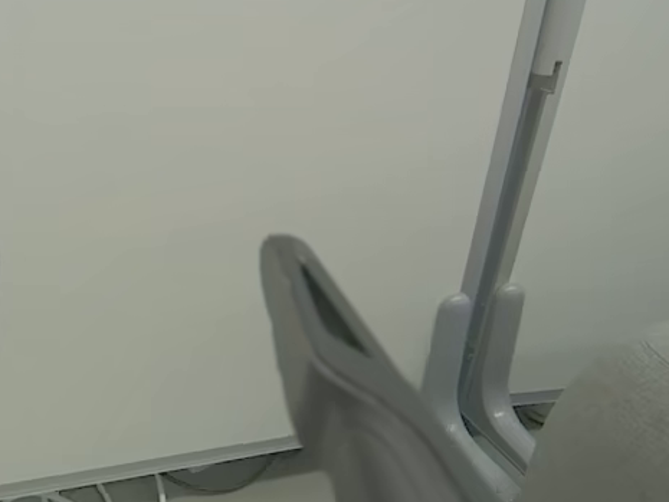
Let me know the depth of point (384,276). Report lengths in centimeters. 79.5 cm
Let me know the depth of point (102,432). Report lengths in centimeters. 69.9 cm
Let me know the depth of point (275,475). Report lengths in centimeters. 88.2 cm
